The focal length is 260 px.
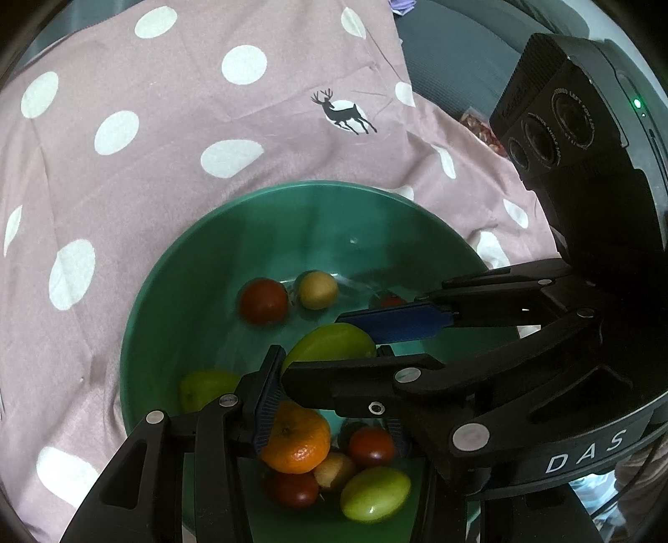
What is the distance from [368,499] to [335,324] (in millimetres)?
93

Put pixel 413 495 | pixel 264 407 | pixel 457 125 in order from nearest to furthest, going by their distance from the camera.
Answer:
1. pixel 264 407
2. pixel 413 495
3. pixel 457 125

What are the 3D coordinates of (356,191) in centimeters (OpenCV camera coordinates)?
(1.4, -5.3, 13.7)

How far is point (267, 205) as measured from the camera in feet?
0.418

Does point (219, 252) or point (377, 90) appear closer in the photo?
point (219, 252)

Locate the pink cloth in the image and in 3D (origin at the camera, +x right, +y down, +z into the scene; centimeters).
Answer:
[167,167], at (-17.0, -12.1, 20.6)

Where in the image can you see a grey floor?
(451, 63)

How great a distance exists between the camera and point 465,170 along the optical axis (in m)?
0.384

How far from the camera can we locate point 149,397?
8.3 cm

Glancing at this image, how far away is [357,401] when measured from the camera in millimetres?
66

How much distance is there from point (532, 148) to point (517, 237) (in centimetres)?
32.6

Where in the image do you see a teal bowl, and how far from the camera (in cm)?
(292, 234), 15.4 cm

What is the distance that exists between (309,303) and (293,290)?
0.016m

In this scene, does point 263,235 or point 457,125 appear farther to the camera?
point 457,125

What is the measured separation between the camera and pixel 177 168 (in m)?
0.209

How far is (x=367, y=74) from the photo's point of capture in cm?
30.5

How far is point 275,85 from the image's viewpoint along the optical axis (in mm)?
282

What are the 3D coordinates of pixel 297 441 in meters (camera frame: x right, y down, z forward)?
(-0.017, 0.079, 0.111)

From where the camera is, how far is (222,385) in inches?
4.56

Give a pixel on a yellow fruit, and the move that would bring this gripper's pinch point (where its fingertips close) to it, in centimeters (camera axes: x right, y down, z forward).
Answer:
(317,290), offset (-0.9, -3.1, 3.7)

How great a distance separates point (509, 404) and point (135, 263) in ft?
0.767

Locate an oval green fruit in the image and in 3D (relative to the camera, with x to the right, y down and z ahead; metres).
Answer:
[330,345], at (-0.001, 0.024, 0.100)
